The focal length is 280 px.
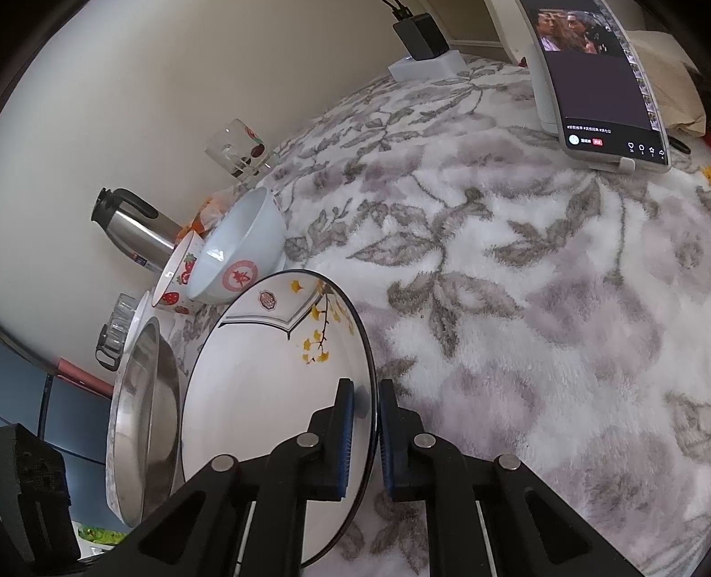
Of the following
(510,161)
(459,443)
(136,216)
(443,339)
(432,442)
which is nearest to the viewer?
(432,442)

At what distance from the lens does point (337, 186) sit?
24.4 centimetres

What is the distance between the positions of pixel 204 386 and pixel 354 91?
53.5cm

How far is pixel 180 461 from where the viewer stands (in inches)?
5.85

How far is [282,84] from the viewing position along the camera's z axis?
43.1 cm

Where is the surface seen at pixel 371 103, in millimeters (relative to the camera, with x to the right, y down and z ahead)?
(21, -269, 337)

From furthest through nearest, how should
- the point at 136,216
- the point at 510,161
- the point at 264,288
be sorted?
1. the point at 136,216
2. the point at 264,288
3. the point at 510,161

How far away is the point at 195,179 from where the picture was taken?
54.4cm

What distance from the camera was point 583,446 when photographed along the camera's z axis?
6.1 centimetres

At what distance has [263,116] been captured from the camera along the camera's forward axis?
475 millimetres

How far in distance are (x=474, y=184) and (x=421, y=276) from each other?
0.230 feet

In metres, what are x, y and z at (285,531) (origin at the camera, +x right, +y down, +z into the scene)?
(-0.015, 0.050, 0.040)

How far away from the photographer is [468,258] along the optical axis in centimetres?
13.0

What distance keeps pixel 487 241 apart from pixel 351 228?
0.328 feet

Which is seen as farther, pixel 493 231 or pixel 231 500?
pixel 493 231

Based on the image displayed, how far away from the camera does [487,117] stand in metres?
0.179

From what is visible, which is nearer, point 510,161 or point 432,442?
point 432,442

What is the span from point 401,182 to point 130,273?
2.987ft

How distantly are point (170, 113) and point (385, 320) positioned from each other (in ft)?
2.099

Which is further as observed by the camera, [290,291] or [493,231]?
[290,291]

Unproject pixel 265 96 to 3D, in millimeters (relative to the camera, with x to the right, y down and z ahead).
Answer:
(-183, -395, 443)

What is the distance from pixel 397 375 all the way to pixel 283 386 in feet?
0.253

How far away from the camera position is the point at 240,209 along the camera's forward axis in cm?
24.9
